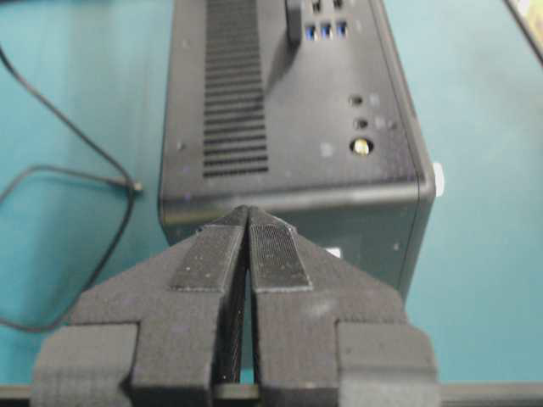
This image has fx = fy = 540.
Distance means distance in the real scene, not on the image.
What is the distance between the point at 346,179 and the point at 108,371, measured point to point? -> I get 168 millimetres.
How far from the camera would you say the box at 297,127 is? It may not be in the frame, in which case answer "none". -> 249 millimetres.
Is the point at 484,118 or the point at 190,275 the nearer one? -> The point at 190,275, by the look of it.
